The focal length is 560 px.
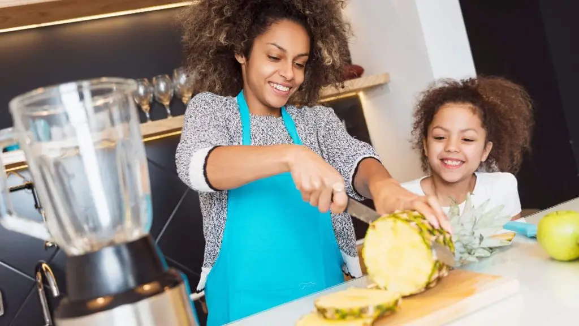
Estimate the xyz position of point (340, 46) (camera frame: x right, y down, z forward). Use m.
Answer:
(0.14, -0.33, 1.57)

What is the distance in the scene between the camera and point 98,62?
2344 millimetres

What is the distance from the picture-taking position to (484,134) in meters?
1.89

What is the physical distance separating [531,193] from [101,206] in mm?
2437

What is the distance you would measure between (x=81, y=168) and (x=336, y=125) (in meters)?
0.96

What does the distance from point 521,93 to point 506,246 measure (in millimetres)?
1409

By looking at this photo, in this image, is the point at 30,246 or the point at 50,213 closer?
the point at 50,213

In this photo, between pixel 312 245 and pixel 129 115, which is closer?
pixel 129 115

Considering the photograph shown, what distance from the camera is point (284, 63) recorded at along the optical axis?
1351 mm

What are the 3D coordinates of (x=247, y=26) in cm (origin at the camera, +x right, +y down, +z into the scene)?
(-11, -35, 142)

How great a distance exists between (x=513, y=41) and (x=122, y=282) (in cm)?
242

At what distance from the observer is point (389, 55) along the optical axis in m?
2.50

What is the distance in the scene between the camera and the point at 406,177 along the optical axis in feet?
8.35

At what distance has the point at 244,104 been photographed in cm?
143

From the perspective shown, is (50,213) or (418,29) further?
(418,29)

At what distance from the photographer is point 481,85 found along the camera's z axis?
2.02 metres

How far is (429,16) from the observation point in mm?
2271

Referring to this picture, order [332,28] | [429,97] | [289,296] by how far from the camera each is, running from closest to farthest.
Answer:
[289,296]
[332,28]
[429,97]

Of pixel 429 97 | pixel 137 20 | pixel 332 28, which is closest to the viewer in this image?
pixel 332 28

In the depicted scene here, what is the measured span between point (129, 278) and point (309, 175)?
458mm

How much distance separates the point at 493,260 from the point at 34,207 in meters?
1.86

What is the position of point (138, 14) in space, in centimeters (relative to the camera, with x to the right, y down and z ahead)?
(-65, -64, 242)

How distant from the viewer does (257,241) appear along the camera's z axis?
130 cm
